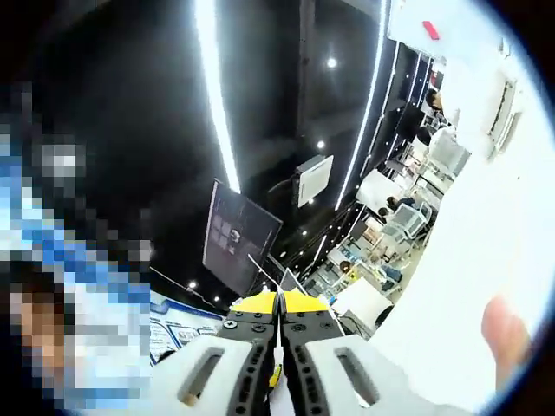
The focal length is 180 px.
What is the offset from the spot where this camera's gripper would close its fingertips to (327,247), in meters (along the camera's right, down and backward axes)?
(1.495, 1.085, -5.307)

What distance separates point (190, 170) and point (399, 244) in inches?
164.81

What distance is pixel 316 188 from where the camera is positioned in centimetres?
377.6

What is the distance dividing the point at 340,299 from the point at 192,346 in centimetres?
210.7

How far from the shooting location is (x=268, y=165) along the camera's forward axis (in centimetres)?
290.5

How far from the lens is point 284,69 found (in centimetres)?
196.3

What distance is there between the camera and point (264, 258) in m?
0.779

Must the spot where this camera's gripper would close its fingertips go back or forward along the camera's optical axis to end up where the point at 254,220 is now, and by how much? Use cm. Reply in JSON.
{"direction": "forward", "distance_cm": 60.4}

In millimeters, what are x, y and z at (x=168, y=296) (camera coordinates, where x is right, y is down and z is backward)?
(-2025, 1590, -2640)

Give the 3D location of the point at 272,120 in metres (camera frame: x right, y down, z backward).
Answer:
(-0.085, -1.309, -2.405)

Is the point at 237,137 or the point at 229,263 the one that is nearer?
the point at 229,263

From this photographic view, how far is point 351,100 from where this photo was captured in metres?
3.085

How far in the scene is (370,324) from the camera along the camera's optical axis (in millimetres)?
1478

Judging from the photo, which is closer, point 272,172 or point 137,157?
point 137,157

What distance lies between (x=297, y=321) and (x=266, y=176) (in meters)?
3.035

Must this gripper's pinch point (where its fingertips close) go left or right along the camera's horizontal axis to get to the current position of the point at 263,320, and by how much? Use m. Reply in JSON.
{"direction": "left", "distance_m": 0.018}

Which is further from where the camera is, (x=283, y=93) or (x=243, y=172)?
(x=243, y=172)

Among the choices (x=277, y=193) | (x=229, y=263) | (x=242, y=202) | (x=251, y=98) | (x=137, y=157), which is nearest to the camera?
(x=242, y=202)

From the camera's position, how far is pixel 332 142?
11.722 ft

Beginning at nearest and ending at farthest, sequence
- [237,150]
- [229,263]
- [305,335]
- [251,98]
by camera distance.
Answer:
[305,335]
[229,263]
[251,98]
[237,150]

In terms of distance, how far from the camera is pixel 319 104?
8.900 feet

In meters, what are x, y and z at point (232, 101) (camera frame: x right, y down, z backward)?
(-0.556, -1.323, -1.883)

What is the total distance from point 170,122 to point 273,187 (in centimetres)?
212.8

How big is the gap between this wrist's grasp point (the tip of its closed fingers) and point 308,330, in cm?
6.3

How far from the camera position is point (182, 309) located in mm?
2816

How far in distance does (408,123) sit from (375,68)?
65.83 inches

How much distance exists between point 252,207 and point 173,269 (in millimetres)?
2977
